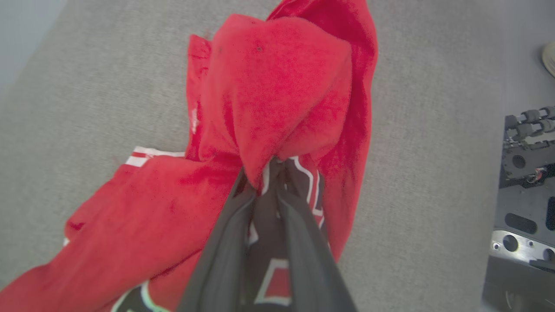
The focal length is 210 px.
nearer item, the spot at (171, 15) vs the spot at (174, 145) ... The spot at (174, 145).
the spot at (413, 262) distance from lens ... 15.0 centimetres.
distance the spot at (477, 149) to the spot at (171, 15) ... 30.3 centimetres.
3D distance between the spot at (174, 145) and the spot at (392, 56) ... 20.0 centimetres.
the spot at (392, 56) range from camera ... 18.5 centimetres.
